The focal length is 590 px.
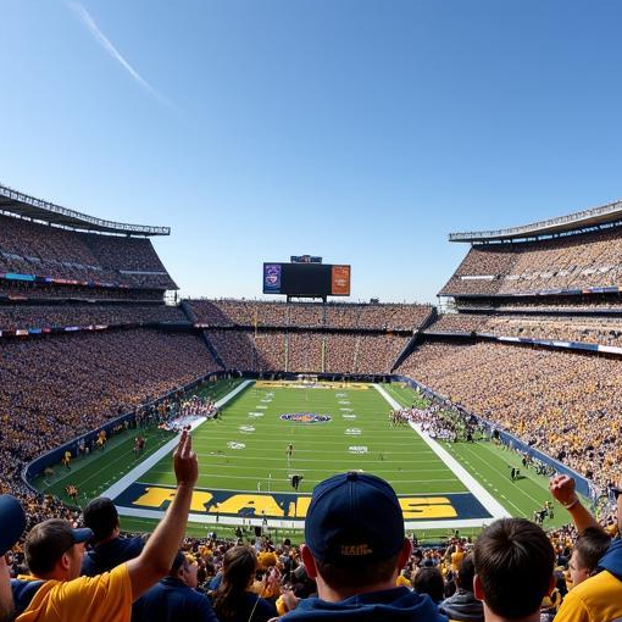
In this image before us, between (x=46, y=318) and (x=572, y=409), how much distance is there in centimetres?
4303

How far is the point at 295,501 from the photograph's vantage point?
80.4 ft

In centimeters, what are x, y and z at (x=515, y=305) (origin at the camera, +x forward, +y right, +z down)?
(7074, 2448, -15)

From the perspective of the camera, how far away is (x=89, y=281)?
2553 inches

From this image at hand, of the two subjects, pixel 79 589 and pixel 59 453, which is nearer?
pixel 79 589

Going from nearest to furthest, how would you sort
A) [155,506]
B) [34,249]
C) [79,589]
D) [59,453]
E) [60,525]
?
[79,589] < [60,525] < [155,506] < [59,453] < [34,249]

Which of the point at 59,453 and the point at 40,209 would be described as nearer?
the point at 59,453

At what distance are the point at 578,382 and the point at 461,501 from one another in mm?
19501

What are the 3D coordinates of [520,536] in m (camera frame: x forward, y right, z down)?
(2.46, 0.91, 0.99)

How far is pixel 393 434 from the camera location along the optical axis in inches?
1486

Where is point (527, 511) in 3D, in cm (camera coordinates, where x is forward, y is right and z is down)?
(2347, 895, 843)

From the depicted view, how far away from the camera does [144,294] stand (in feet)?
250

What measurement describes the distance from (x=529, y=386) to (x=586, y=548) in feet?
137

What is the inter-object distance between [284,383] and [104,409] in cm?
2854

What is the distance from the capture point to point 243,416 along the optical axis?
43.1 meters

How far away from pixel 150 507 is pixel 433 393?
1260 inches

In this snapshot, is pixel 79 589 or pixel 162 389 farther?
pixel 162 389

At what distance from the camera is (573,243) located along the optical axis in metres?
68.6

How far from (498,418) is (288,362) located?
36.3m

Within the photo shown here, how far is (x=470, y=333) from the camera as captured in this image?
230 ft

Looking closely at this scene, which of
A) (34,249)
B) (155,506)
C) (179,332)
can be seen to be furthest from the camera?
(179,332)

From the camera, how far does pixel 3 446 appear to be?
1047 inches

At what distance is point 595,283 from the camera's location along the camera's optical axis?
5671cm
